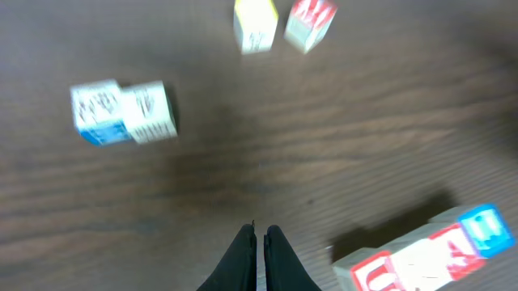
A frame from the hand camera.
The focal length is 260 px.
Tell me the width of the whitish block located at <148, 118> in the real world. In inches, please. 1.3 in
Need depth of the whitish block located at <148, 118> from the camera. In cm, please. 17.7 cm
